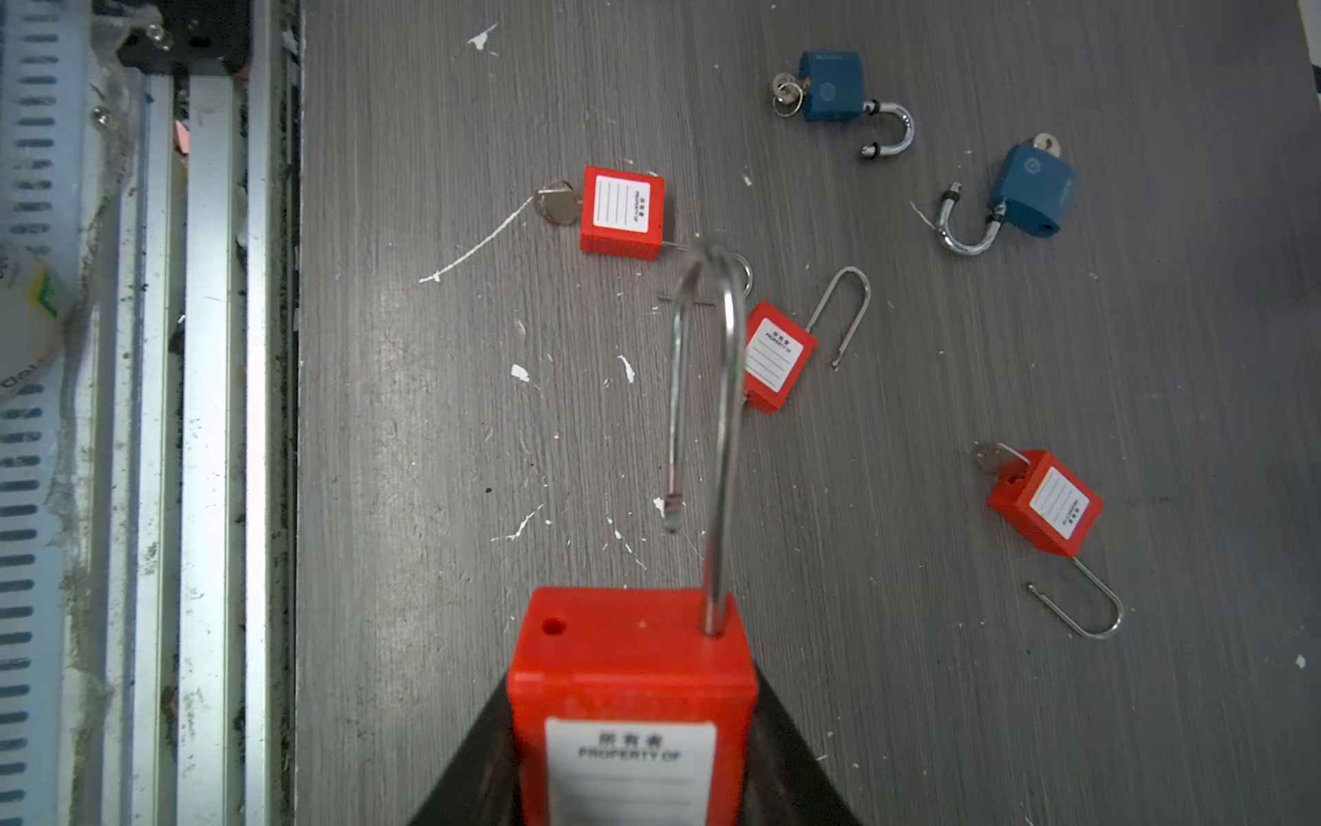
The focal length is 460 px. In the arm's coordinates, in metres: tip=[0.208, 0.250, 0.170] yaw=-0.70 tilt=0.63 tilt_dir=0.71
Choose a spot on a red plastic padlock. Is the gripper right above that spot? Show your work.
Red plastic padlock: at (634, 687)
Going straight down, the gripper lands at: (628, 680)
Error right in the picture: about -0.002 m
Error up in the picture: about 0.009 m
Picture right, in the arm's axes = (cos(yaw), sin(yaw)) = (cos(-0.70), sin(-0.70)) = (0.765, -0.644)
Picture up, in the arm's axes = (-sin(yaw), cos(yaw)) = (0.644, 0.765)
Move = error right * picture right + error up * picture up = -0.002 * (0.765, -0.644) + 0.009 * (0.644, 0.765) = (0.004, 0.008) m
Target = tip + move = (0.208, 0.250) + (0.004, 0.008) = (0.212, 0.258) m
Distance to move = sqrt(0.004^2 + 0.008^2) = 0.009 m
Lined up (within 0.02 m)? 0.009 < 0.02, so yes
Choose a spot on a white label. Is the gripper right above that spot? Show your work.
White label: at (628, 761)
Going straight down, the gripper lands at: (628, 680)
Error right in the picture: about -0.002 m
Error up in the picture: about -0.004 m
Picture right, in the arm's axes = (cos(yaw), sin(yaw)) = (cos(-0.70), sin(-0.70)) = (0.765, -0.644)
Picture up, in the arm's axes = (-sin(yaw), cos(yaw)) = (0.644, 0.765)
Move = error right * picture right + error up * picture up = -0.002 * (0.765, -0.644) + (-0.004) * (0.644, 0.765) = (-0.004, -0.002) m
Target = tip + move = (0.208, 0.250) + (-0.004, -0.002) = (0.204, 0.248) m
Distance to move = sqrt((-0.004)^2 + (-0.002)^2) = 0.004 m
Lined up (within 0.02 m)? 0.004 < 0.02, so yes
